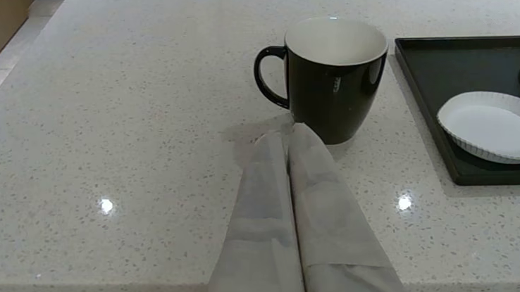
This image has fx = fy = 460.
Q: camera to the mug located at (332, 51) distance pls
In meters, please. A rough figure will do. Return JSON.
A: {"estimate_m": 0.45}
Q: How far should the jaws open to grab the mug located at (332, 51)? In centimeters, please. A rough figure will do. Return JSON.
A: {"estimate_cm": 10}
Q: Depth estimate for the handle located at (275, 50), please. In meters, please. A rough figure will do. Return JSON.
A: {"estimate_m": 0.42}
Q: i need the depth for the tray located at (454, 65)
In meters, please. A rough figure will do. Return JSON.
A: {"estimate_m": 0.55}
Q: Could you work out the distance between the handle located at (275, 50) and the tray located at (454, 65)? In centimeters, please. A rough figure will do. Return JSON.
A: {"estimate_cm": 26}
